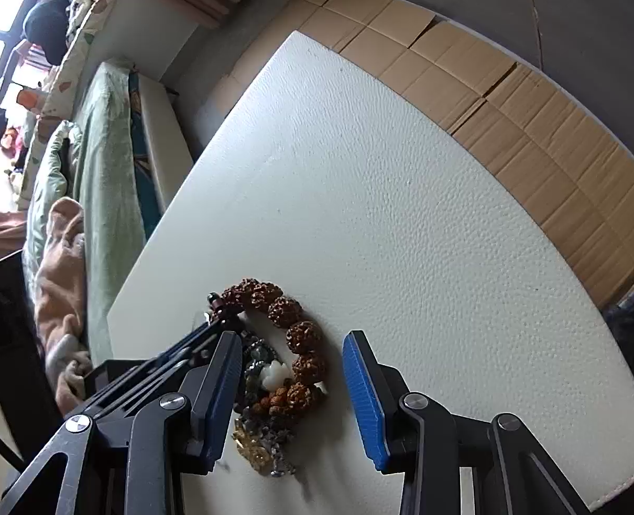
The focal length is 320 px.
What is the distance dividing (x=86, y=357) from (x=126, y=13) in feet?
4.995

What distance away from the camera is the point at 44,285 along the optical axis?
0.470 m

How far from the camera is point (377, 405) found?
0.074 metres

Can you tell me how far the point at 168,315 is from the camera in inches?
10.94

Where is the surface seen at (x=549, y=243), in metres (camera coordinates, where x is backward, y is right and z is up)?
(-0.106, 0.094, 0.006)

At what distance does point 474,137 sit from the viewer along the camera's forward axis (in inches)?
21.19

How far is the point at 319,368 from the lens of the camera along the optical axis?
16.0 cm

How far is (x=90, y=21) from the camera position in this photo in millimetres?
912

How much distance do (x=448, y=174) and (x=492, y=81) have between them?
0.581 m

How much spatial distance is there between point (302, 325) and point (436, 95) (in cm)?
63.0

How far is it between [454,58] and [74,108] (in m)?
1.711

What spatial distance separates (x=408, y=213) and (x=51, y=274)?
2.140ft

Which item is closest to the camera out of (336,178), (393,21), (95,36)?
(336,178)

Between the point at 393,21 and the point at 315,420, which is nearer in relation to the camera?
the point at 315,420

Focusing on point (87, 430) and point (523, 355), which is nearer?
point (87, 430)

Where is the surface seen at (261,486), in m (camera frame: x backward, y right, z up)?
(-0.181, -0.035, -0.159)

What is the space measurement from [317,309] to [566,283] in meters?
0.127

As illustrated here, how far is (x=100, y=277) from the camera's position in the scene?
1.480 feet

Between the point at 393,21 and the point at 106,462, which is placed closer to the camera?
the point at 106,462

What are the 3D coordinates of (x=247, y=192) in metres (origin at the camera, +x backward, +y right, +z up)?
(-0.228, -0.050, 0.048)

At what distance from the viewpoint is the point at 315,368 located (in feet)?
0.522

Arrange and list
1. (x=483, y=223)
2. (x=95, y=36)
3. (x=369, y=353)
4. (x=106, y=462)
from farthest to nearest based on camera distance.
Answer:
(x=95, y=36) → (x=483, y=223) → (x=369, y=353) → (x=106, y=462)

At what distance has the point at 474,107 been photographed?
54.0 centimetres
